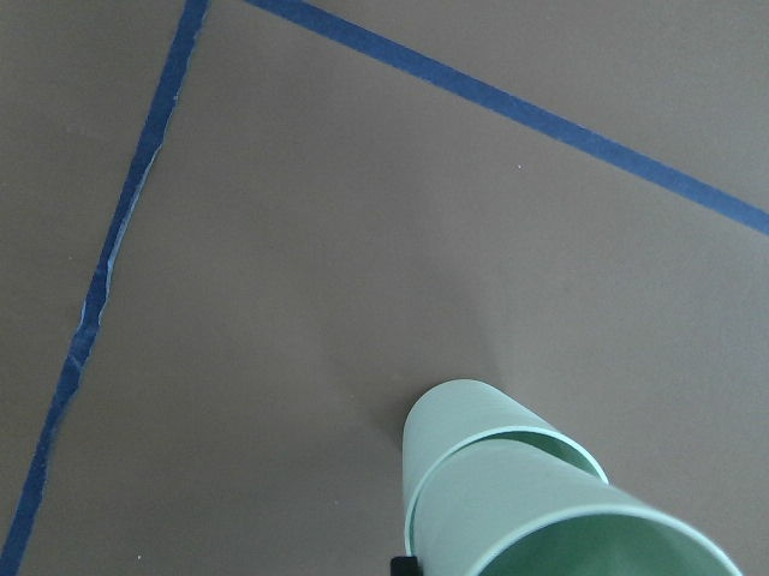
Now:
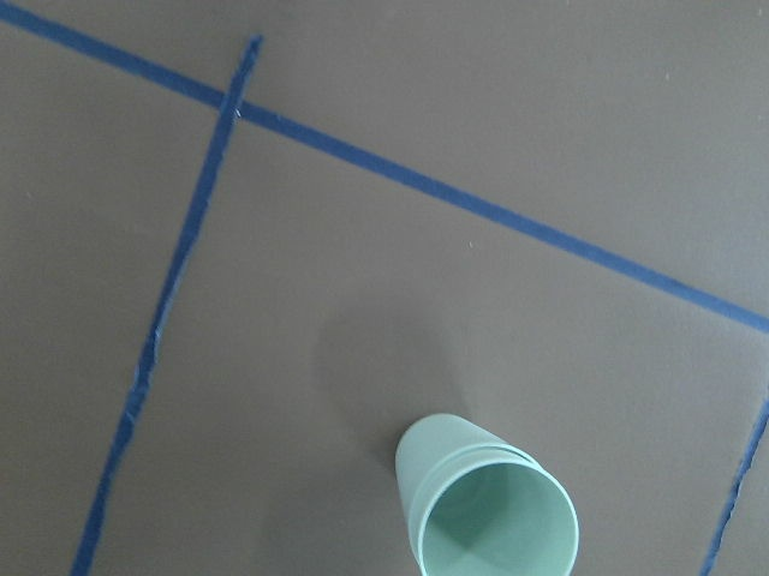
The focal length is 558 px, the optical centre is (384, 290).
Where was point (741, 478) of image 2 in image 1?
out of view
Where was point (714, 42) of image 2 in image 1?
out of view
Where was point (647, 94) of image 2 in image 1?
out of view
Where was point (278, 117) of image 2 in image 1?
out of view
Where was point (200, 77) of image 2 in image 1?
out of view
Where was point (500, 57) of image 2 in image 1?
out of view
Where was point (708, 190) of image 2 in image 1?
out of view
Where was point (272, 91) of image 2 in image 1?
out of view
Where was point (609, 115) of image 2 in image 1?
out of view
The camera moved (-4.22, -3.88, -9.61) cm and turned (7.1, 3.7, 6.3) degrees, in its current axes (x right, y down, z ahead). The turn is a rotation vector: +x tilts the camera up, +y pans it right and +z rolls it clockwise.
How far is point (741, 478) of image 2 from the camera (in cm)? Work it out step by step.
Same point in image 1: out of view, so can't triangulate
Depth ≈ 39.6 cm
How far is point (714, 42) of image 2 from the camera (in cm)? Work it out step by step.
Same point in image 1: out of view, so can't triangulate
Depth ≈ 37.8 cm
